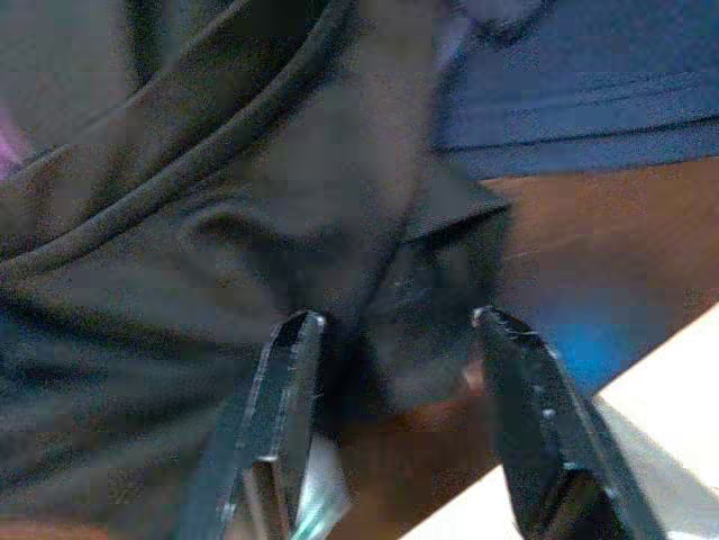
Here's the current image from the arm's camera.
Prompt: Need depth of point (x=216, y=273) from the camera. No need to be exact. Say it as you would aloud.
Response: five inches

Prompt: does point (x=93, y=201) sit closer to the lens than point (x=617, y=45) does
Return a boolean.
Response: true

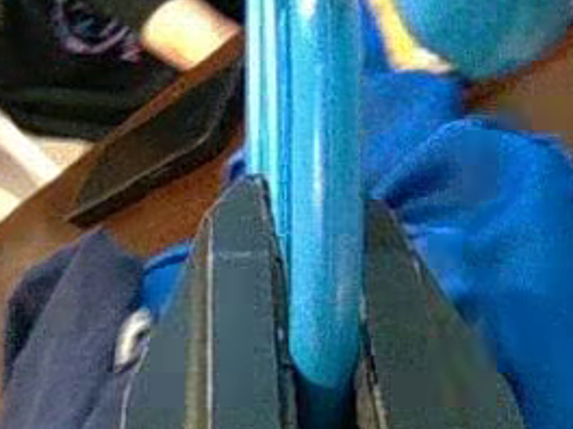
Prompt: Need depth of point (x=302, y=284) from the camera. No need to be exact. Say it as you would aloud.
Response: three inches

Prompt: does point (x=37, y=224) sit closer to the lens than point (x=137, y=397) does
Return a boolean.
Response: false

